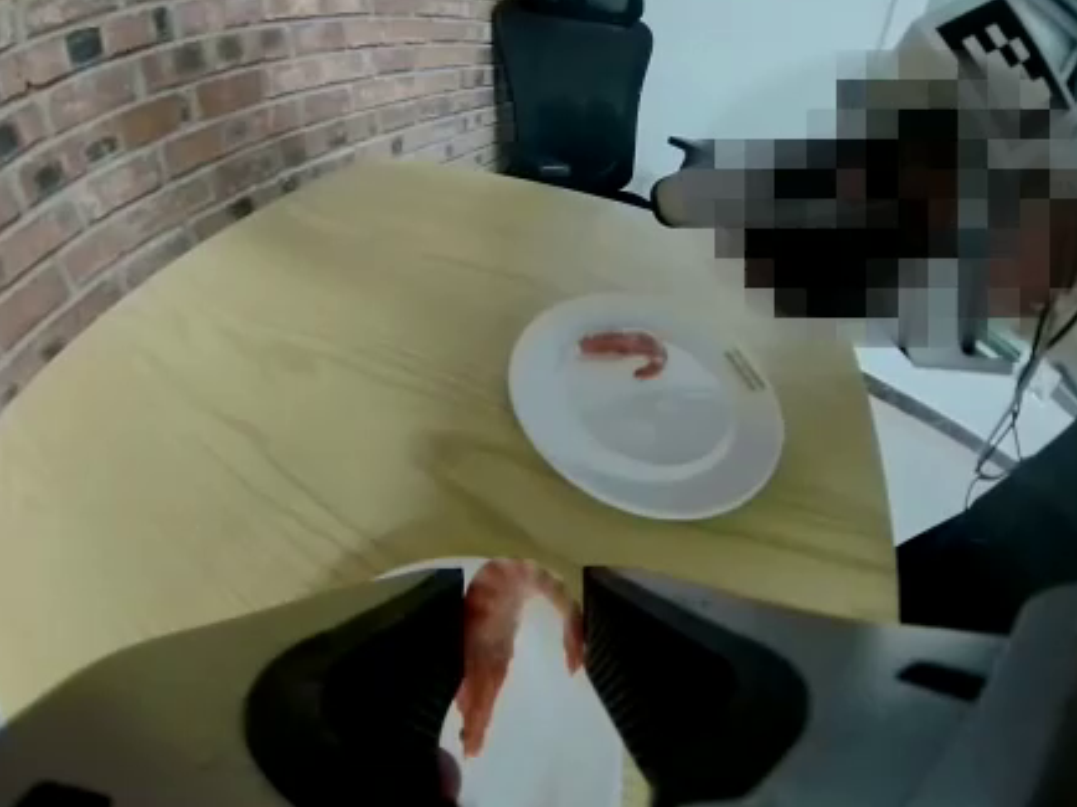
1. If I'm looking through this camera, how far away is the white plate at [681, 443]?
7.2 inches
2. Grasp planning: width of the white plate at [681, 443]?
6.0 inches
